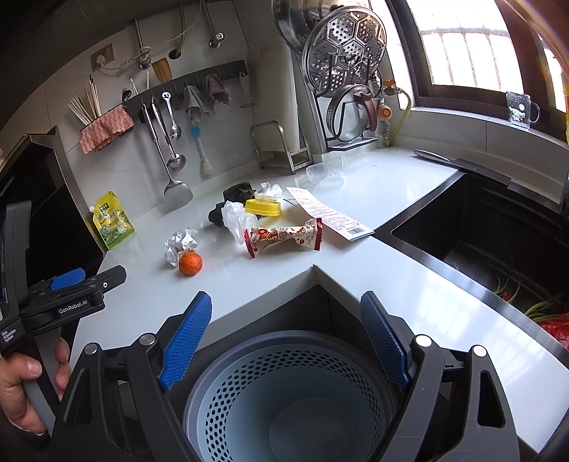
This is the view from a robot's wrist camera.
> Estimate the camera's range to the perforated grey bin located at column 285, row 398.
about 14.4 inches
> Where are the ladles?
They are hanging from a rack on the wall above the counter.
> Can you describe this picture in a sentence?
A gripper with blue-padded jaws is held in a kitchen, facing a white counter with scattered wrappers and other small items, with utensils hanging on the wall behind.
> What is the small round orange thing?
A small orange fruit or ball
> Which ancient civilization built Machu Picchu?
The Inca civilization built Machu Picchu.
